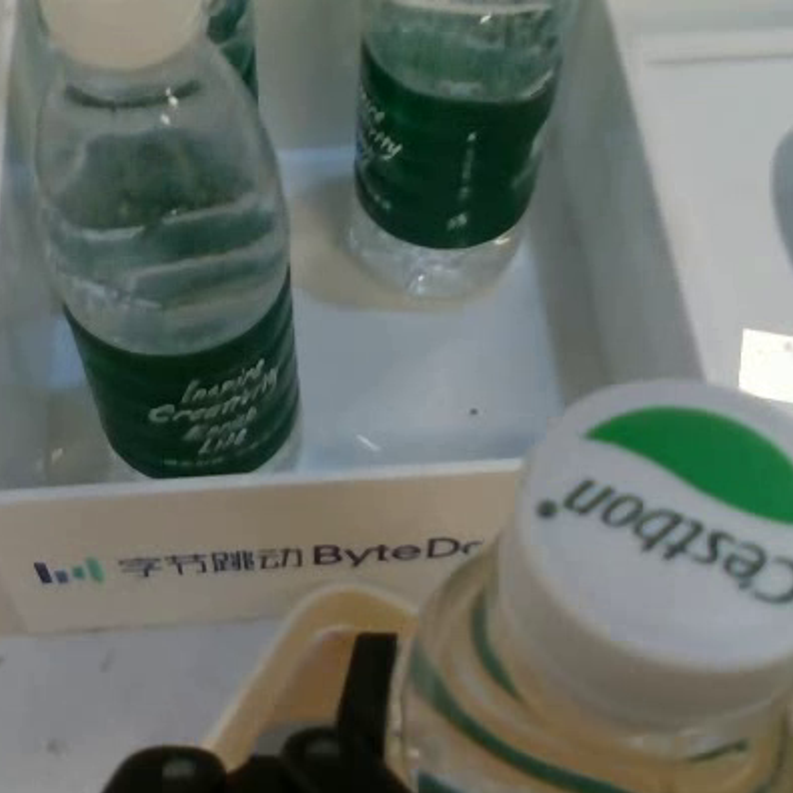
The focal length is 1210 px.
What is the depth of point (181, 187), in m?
0.262
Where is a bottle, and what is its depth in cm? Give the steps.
Pixel: (165, 211)
Endpoints: (45, 243), (287, 226)
Size in the image = sqrt((287 - 45)^2 + (243 - 226)^2) = 243 px
True size ≈ 5.7 cm
Depth = focal length * true size / size in the image = 1210 * 5.7 / 243 = 28.4 cm
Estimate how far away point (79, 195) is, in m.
0.263
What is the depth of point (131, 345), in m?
0.293
